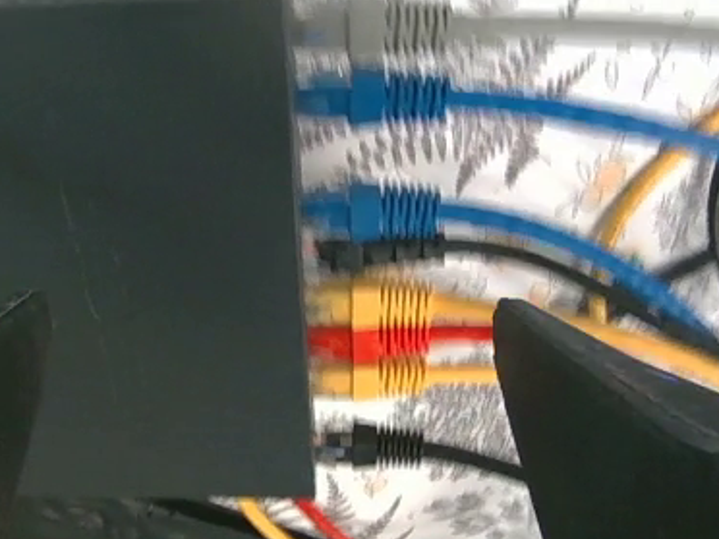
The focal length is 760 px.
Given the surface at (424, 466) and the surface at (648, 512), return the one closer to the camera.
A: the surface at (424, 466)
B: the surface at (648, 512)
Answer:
B
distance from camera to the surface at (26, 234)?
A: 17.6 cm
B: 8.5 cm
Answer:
A
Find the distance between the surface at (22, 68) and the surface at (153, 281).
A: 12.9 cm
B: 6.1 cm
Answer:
B
